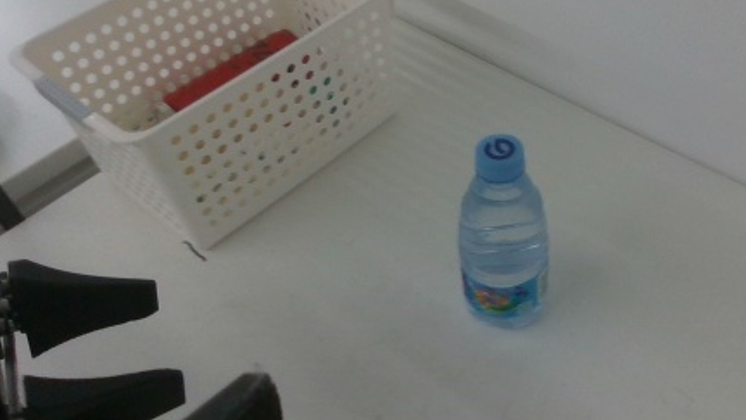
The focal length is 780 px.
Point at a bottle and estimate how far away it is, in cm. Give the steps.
Location: (501, 227)
Opposite edges: (460, 231), (546, 231)
Size in the image = 546 - 460 = 86 px
True size ≈ 5.8 cm
Depth = focal length * true size / size in the image = 780 * 5.8 / 86 = 52.6 cm
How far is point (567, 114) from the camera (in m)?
0.76
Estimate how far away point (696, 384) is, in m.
0.57
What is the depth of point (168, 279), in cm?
63.4
